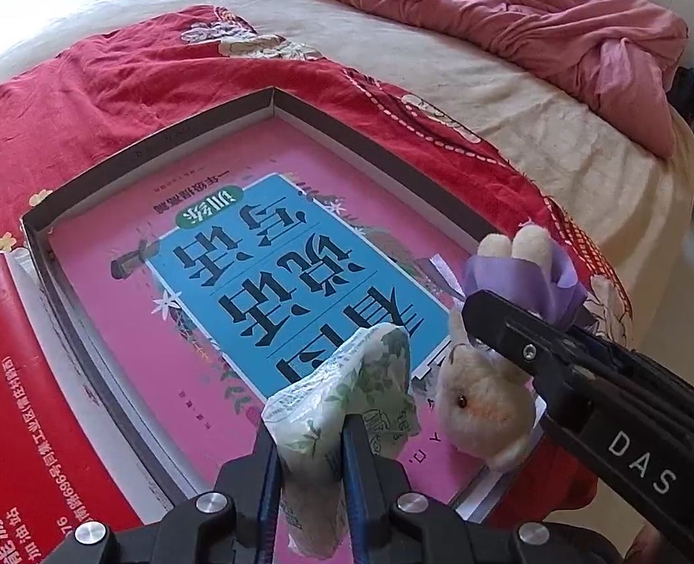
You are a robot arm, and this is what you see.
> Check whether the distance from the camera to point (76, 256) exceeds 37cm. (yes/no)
No
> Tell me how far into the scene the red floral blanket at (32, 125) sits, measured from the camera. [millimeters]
Roughly 308mm
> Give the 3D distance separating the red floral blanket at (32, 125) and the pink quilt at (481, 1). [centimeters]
Roughly 64.4cm
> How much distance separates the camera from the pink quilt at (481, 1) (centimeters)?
Roughly 49.5cm
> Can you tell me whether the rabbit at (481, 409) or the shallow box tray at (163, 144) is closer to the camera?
The rabbit
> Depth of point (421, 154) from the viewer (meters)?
Roughly 0.314m
